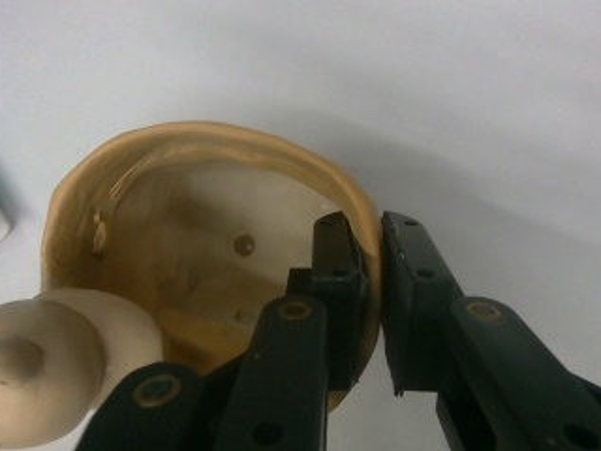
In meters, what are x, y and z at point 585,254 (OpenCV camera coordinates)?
(0.104, 0.011, 0.142)

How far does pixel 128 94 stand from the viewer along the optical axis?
18.5 centimetres

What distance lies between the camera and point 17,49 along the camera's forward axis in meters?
0.20

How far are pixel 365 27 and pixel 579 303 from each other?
0.443 feet

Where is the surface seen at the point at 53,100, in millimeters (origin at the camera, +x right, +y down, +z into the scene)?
(-113, -57, 193)

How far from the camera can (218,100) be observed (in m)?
0.18

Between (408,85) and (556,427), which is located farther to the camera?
(408,85)

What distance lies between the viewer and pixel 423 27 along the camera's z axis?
0.16m

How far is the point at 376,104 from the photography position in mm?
163

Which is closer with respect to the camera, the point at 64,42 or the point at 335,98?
the point at 335,98

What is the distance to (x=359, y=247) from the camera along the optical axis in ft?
0.30

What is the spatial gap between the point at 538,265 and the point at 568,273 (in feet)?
0.04

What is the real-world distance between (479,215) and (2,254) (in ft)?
0.67

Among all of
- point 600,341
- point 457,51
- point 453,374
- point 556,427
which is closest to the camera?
point 556,427

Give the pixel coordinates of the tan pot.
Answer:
(209, 170)

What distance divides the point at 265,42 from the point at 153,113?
2.28 inches

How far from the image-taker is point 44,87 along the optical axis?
0.19m

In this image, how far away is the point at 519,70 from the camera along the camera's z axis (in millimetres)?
153
